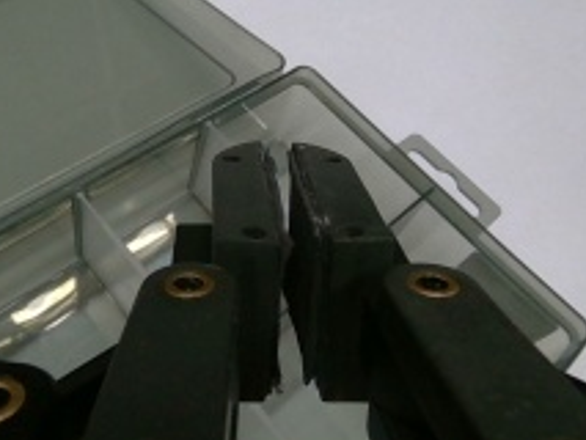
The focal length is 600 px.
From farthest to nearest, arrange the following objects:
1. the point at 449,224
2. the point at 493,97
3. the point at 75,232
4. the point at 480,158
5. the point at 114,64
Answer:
1. the point at 493,97
2. the point at 480,158
3. the point at 114,64
4. the point at 449,224
5. the point at 75,232

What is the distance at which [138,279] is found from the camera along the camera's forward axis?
16.4 centimetres

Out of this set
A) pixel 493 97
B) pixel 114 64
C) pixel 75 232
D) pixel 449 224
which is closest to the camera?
pixel 75 232

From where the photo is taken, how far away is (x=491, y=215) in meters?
0.214

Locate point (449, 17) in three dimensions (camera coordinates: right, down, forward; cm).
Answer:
(8.3, -10.9, 32.4)

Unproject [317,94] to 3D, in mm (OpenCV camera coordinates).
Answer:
(9, -46, 218)

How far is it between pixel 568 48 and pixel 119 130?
251 mm

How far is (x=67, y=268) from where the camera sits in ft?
0.645

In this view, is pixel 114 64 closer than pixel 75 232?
No

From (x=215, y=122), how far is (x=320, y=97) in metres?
0.041

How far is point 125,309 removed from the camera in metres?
0.191

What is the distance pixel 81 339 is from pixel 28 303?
21mm

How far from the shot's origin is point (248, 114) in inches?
8.73

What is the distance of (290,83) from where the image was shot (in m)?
0.221

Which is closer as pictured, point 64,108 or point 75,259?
point 75,259

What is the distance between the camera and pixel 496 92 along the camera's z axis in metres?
0.302

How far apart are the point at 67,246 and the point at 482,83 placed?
0.702ft

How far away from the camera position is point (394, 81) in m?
0.287

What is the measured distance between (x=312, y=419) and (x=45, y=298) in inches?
3.73

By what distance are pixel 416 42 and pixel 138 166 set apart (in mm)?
178

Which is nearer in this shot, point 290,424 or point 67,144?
point 290,424

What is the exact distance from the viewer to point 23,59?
23.1cm

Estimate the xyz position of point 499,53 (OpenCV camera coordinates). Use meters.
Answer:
(0.107, -0.087, 0.319)
